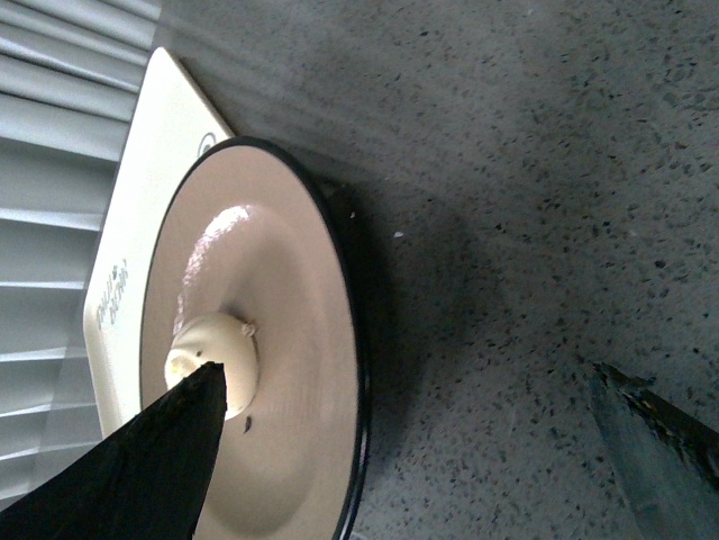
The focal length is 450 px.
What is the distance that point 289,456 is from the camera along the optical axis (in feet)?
0.700

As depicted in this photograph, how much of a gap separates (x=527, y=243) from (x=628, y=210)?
3.2 cm

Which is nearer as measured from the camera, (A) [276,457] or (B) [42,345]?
(A) [276,457]

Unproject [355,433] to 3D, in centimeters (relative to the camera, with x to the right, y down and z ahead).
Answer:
(-0.1, 5.1, 14.4)

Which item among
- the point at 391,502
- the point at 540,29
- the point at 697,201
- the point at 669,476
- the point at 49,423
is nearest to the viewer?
the point at 669,476

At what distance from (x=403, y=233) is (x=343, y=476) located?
0.100m

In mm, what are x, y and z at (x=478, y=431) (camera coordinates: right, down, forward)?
(43, 57, 163)

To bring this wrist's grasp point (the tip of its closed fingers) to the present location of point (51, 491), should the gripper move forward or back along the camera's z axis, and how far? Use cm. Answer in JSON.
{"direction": "back", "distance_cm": 3.9}

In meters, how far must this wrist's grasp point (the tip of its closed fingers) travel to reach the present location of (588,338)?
0.073

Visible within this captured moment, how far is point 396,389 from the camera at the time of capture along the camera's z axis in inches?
7.62

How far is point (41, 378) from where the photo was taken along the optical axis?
768 mm

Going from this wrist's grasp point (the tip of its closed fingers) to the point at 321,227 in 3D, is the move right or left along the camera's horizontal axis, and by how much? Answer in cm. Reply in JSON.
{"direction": "left", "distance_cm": 2.2}

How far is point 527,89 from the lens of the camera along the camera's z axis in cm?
15.7

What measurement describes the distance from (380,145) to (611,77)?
0.100 m

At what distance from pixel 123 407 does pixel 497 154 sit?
1.556 ft

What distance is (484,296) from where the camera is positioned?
164mm

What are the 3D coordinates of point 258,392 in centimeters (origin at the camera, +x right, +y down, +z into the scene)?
(-5.3, 6.2, 23.6)

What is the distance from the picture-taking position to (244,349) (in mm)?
230

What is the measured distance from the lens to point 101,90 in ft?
1.668

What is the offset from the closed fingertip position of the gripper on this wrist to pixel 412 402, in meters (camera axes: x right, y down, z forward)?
(0.014, 0.030, 0.086)

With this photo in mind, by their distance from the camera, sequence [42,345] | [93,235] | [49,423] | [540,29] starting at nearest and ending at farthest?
1. [540,29]
2. [93,235]
3. [42,345]
4. [49,423]

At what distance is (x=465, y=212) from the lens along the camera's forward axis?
173mm

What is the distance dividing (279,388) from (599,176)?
16.8cm

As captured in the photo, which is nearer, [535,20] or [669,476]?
[669,476]

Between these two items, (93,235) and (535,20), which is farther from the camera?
(93,235)

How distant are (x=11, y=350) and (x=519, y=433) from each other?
0.792 meters

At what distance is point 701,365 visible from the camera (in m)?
0.116
